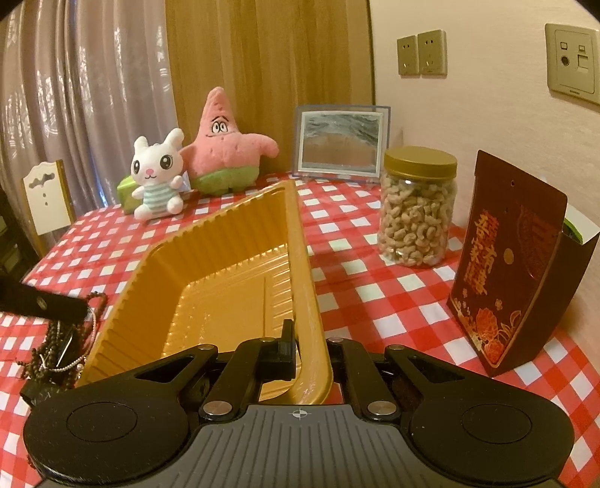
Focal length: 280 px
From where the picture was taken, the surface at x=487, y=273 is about eight inches away.
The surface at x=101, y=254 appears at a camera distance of seventeen inches.
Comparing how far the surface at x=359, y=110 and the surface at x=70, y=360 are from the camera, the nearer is the surface at x=70, y=360.
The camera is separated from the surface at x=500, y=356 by seven inches.
